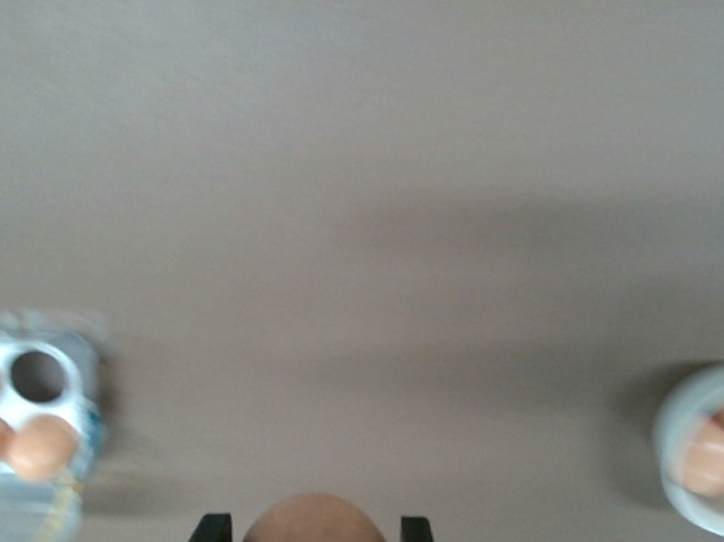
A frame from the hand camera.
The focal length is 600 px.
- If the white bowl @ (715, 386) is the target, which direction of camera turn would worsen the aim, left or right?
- left
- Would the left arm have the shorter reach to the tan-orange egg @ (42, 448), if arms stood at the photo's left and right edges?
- yes
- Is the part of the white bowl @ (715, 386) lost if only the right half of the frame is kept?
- no
